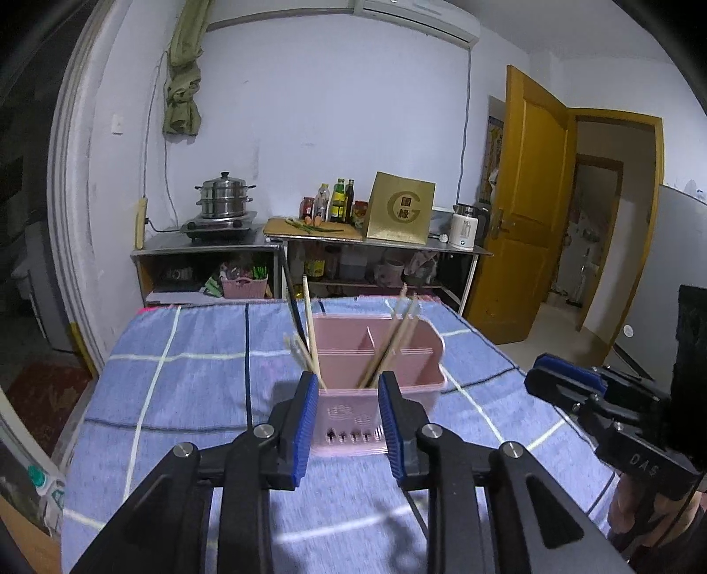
The surface at column 478, row 292 appears at a camera distance of 1.536 meters.
The 3D distance between the surface at column 464, row 349 and the surface at column 414, row 244 comes to 0.848 meters.
The segment joining the surface at column 478, row 292 and the surface at column 167, row 196 has a length of 1.930 meters.
Checking the surface at column 414, row 244 against the surface at column 200, row 360, the farther from the camera turns out to be the surface at column 414, row 244.
